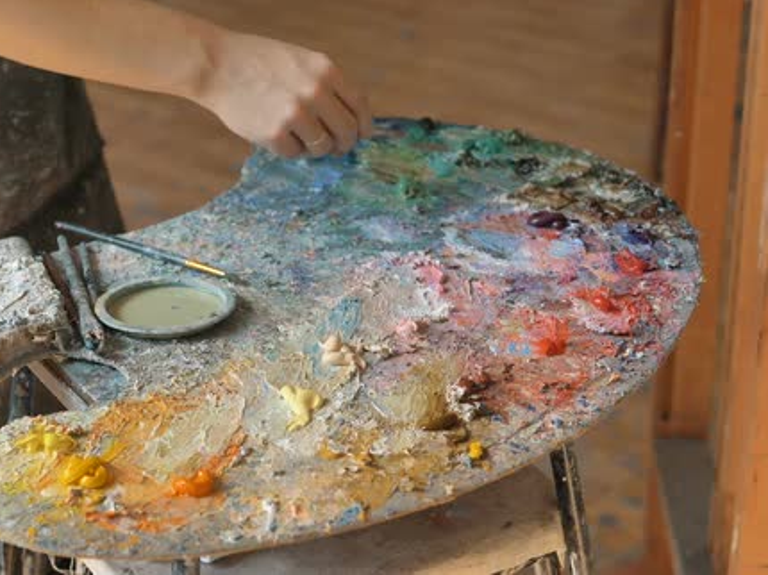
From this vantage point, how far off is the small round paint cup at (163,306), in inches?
approximately 65.9 in
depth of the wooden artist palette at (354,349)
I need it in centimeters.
approximately 160.9 cm
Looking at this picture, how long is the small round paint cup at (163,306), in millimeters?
approximately 115 mm
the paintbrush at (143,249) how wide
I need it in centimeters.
approximately 0.8 cm
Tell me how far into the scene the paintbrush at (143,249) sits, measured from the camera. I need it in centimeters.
approximately 174.8 cm
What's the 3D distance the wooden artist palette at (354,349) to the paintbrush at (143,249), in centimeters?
approximately 23.7 cm
